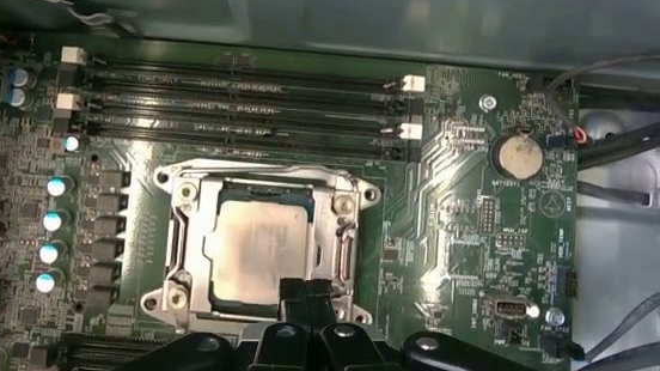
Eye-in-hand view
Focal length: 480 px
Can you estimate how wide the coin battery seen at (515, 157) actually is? ~2.3 centimeters
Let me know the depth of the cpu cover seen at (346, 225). ~21.0 centimeters
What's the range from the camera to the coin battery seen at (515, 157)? ~21.2 centimeters
